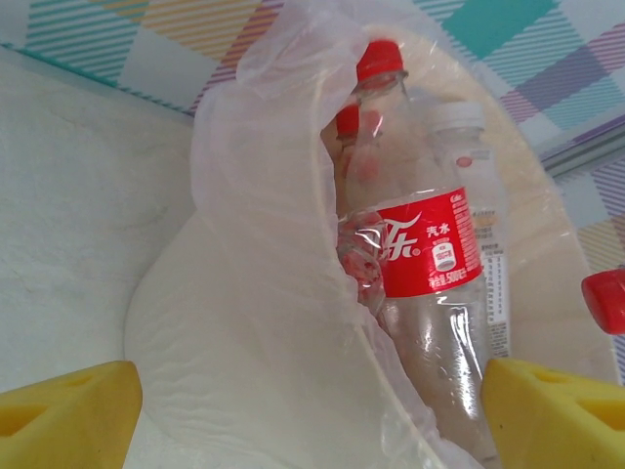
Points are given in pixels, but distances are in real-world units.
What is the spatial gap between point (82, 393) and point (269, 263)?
6.9cm

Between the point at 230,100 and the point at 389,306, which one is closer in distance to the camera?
the point at 230,100

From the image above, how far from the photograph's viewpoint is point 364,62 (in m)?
0.19

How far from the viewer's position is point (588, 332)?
261 millimetres

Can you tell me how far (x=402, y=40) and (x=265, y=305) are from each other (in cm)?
18.1

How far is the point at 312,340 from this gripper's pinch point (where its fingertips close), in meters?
0.03

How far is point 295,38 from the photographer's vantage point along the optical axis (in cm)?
14.7

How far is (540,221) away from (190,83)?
15.44 inches

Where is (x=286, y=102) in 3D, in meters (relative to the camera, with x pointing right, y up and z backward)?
(-0.007, 0.048, -0.137)

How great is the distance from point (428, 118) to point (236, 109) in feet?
0.59

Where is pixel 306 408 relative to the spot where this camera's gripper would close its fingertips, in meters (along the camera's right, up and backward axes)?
(-0.001, -0.027, -0.043)

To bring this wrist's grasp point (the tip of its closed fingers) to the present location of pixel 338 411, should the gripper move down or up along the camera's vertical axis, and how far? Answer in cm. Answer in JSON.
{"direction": "down", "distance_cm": 2.1}

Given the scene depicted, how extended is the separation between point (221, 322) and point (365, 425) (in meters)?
0.09

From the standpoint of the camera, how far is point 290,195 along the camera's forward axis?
0.12 meters

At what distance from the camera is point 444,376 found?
198 mm

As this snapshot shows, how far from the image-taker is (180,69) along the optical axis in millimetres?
431

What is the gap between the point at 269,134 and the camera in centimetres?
13.5

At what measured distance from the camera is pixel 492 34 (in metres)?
0.43

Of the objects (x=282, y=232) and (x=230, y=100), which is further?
(x=230, y=100)

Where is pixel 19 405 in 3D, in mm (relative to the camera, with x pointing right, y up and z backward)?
(-53, -31, -70)

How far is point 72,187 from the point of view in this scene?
36.0 centimetres

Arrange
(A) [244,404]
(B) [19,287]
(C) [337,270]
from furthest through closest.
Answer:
(B) [19,287] > (A) [244,404] > (C) [337,270]

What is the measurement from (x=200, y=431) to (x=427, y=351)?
158 millimetres

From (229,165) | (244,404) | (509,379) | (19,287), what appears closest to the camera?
(509,379)

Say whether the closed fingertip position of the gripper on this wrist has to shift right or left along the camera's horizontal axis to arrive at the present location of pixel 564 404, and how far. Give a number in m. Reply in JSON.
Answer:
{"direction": "right", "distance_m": 0.045}

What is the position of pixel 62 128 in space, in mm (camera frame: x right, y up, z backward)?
(-240, 106, -373)

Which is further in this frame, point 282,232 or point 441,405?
point 441,405
